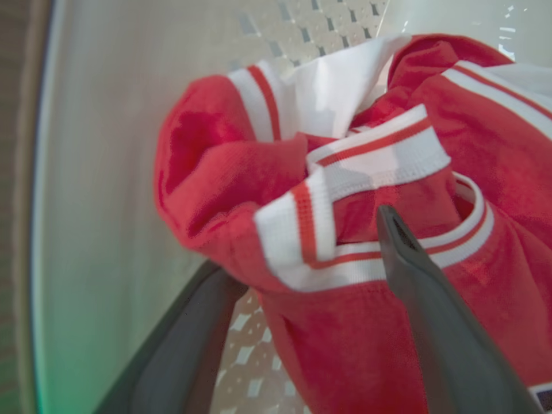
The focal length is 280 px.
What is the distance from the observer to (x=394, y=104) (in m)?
0.124

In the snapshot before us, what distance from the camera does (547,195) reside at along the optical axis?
0.102 metres

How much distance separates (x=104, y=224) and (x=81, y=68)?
15.7 cm

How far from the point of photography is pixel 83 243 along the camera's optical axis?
30.6 centimetres

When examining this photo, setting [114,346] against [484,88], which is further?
[114,346]

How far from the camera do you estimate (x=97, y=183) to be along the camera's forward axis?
0.964 ft

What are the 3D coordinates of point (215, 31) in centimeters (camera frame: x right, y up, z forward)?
(-4.6, 13.6, 21.9)

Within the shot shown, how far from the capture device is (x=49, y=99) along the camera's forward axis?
318mm

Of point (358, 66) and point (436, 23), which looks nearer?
point (358, 66)

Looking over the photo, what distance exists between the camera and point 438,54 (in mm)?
121

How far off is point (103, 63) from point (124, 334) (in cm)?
26.1

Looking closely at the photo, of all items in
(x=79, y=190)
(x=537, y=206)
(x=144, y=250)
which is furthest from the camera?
(x=79, y=190)

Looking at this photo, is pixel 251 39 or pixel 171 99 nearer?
pixel 251 39

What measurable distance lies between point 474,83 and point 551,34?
65 millimetres

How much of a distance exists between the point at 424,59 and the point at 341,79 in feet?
0.163

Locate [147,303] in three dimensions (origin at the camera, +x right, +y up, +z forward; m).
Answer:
(-0.116, -0.088, 0.274)

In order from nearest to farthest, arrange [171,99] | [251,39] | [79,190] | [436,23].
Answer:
[436,23]
[251,39]
[171,99]
[79,190]

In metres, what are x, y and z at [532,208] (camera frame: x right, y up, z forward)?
(0.108, -0.001, 0.105)

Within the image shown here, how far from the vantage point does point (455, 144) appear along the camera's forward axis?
11.8cm

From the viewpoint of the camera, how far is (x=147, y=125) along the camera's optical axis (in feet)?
0.847

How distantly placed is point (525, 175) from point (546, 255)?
0.034 meters

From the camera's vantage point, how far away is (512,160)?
4.23 inches

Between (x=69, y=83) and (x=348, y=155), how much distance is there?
0.330m
